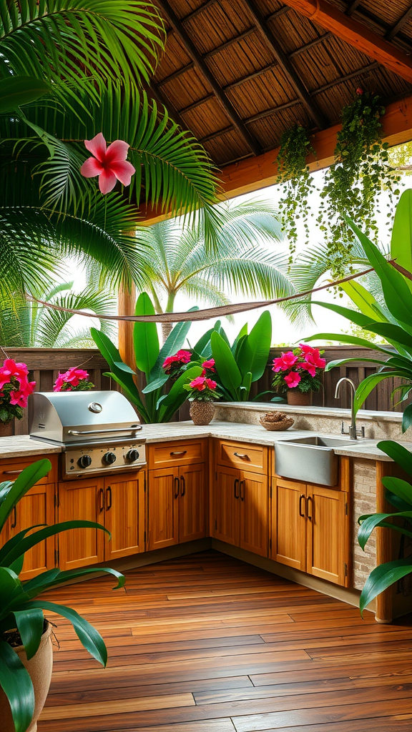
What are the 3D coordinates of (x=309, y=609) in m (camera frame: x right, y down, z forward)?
(0.55, 1.30, 3.07)

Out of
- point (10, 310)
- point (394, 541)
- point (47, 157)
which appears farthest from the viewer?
point (10, 310)

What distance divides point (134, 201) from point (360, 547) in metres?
3.61

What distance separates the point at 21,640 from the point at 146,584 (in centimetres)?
179

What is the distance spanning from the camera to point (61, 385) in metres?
3.87

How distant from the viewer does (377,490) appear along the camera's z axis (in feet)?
9.63

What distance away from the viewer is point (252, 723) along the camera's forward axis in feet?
6.72

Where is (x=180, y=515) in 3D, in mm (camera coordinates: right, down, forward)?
(-171, 1010, 3881)

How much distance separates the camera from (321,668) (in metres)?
2.44

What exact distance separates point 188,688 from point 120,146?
202 centimetres

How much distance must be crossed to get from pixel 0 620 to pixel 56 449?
1423 mm

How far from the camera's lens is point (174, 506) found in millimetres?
3850

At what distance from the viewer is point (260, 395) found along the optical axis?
185 inches

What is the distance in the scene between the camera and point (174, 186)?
2273 millimetres

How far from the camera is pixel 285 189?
13.4 feet

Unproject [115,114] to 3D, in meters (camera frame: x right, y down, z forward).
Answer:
(-0.33, -0.91, 2.08)

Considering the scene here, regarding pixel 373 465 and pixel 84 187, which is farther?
pixel 373 465

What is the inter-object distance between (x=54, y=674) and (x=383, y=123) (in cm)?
342

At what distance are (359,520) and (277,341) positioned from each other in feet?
35.1

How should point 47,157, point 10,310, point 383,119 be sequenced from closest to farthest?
1. point 47,157
2. point 383,119
3. point 10,310

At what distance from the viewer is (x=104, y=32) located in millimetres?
1711

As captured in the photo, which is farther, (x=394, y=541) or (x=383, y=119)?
(x=383, y=119)
